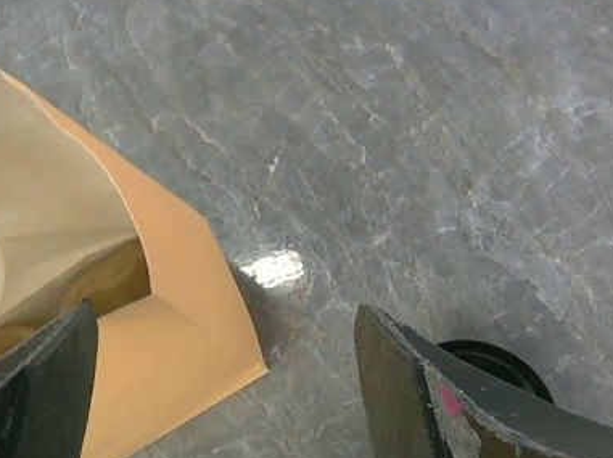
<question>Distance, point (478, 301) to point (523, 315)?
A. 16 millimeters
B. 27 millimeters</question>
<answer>B.</answer>
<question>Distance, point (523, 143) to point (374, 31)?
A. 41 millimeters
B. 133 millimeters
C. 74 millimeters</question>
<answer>B.</answer>
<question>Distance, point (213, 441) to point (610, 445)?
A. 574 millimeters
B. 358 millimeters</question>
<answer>B.</answer>
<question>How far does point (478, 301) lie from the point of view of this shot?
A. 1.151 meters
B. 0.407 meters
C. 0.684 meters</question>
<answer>B.</answer>
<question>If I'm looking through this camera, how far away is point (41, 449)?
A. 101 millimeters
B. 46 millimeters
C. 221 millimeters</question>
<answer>A.</answer>
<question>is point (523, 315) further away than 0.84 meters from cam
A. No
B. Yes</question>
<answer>A.</answer>
